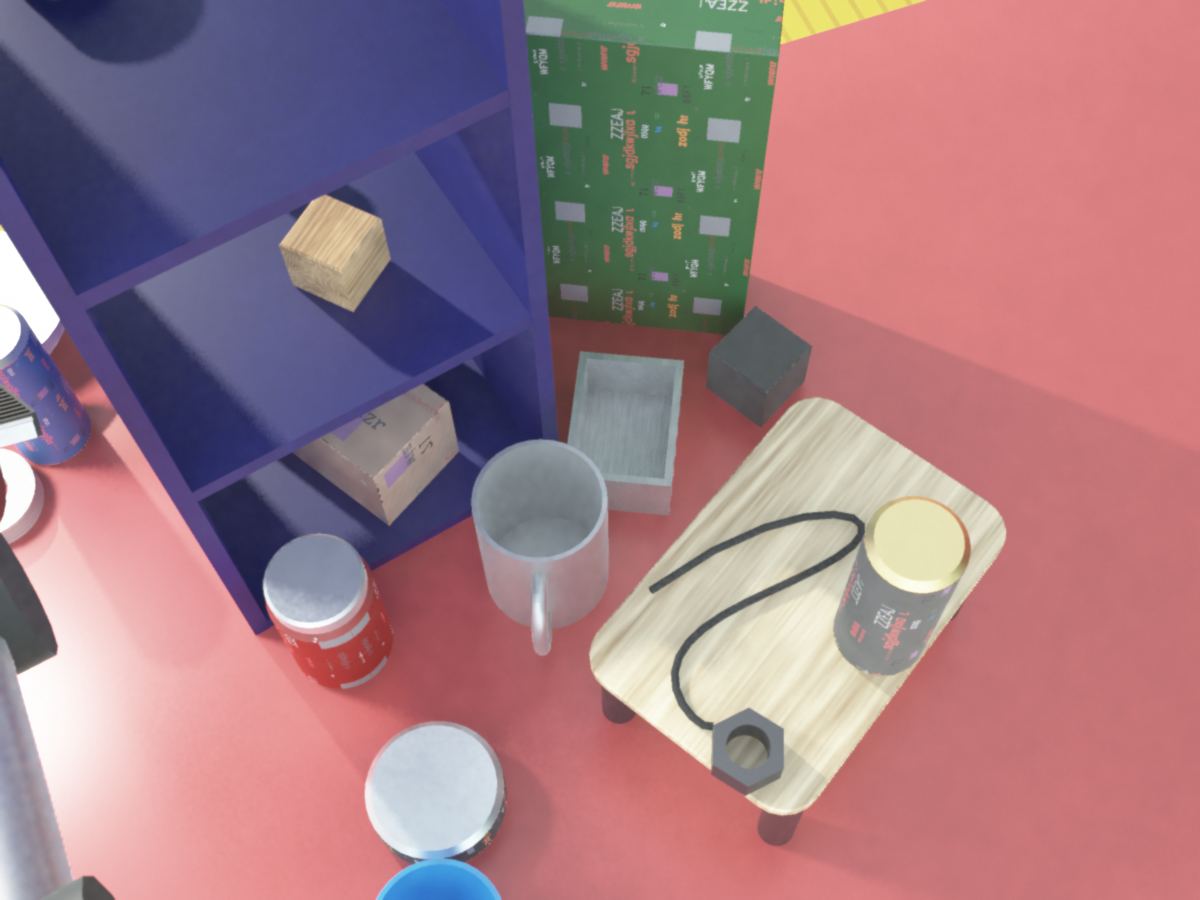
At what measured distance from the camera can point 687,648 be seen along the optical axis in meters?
0.850

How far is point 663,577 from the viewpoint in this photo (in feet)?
2.872

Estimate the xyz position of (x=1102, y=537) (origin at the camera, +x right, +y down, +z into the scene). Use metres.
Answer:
(0.343, 0.060, 1.008)

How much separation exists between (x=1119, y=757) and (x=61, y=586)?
705 millimetres

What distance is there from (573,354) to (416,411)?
0.523 feet

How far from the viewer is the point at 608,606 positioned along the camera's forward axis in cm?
98.9

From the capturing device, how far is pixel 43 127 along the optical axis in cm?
67.7

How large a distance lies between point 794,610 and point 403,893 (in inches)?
10.95

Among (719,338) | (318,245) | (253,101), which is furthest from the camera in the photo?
(719,338)

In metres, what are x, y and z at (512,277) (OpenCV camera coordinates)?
(-0.050, -0.099, 0.848)

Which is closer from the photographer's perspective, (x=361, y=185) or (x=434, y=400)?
(x=361, y=185)

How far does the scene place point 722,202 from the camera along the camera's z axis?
948mm

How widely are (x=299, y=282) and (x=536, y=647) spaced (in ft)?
0.862

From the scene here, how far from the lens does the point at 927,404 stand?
3.471 ft

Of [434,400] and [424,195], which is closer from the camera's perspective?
[424,195]

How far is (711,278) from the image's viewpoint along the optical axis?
102.4cm

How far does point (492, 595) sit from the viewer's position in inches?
38.77

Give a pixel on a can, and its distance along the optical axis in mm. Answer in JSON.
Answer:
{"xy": [436, 793], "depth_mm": 897}
